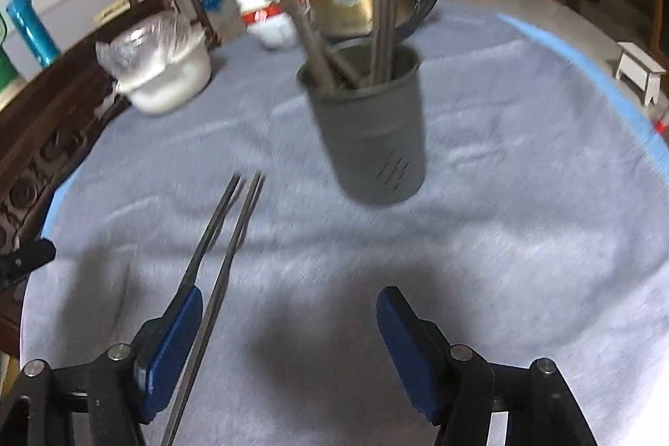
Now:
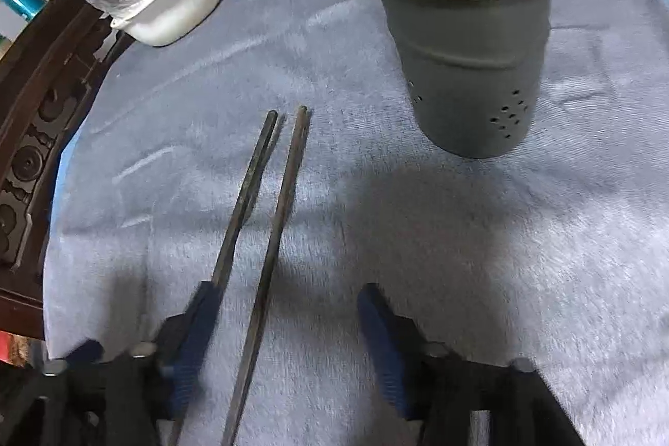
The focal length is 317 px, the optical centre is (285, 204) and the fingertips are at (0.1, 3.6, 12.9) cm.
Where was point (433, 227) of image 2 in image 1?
[339, 252]
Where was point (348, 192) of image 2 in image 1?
[283, 230]
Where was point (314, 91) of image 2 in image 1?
[269, 162]
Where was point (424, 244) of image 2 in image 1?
[333, 265]
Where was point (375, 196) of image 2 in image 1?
[302, 233]
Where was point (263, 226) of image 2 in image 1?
[221, 253]
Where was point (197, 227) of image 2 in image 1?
[172, 255]
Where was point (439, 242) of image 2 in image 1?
[342, 262]
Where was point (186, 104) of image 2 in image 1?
[171, 166]
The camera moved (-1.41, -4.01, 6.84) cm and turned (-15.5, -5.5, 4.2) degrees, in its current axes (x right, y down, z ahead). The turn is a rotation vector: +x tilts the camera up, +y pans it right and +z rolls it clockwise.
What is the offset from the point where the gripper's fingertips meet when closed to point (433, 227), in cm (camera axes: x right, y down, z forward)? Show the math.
In image 1: (339, 252)
Lens distortion: small
With the camera's turn undone = (339, 252) rotated by (15.5, 5.5, -4.2) degrees = (371, 160)
Shift in y = 160 - 227 = -67 px
Pixels from centre = 160 - 204 = -44 px
Depth = (focal length · move down - pixels from centre · move ahead) / shift = (317 · (-4.01) - (-44) · 6.84) / (-67) = (-1271.17 - (-300.96)) / (-67) = -970.21 / (-67) = 14.5 cm
Right of the camera ≈ 7.3 cm
Down from the camera ≈ 1.1 cm
From the fingertips = (right, down, depth) - fingertips = (7.3, 1.1, 14.5) - (0.1, 3.6, 12.9) = (7.2, -2.5, 1.6) cm
Would closing now pinch that exact spot? no
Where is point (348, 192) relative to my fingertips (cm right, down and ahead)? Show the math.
In image 1: (283, 230)
Lens distortion: small
With the camera's turn undone = (283, 230) rotated by (15.5, 5.5, -4.2) degrees = (313, 142)
Shift in y = 142 - 192 = -50 px
Pixels from centre = 142 - 204 = -62 px
Depth = (focal length · move down - pixels from centre · move ahead) / shift = (317 · (-4.01) - (-62) · 6.84) / (-50) = (-1271.17 - (-424.08)) / (-50) = -847.09 / (-50) = 16.9 cm
Right of the camera = (x - centre x) · depth / focal length = (348 - 285) · 16.9 / 317 = 3.4 cm
Down from the camera = (y - centre y) · depth / focal length = (192 - 204) · 16.9 / 317 = -0.6 cm
From the fingertips = (right, down, depth) - fingertips = (3.4, -0.6, 16.9) - (0.1, 3.6, 12.9) = (3.3, -4.2, 4.0) cm
Would closing now pinch that exact spot? no
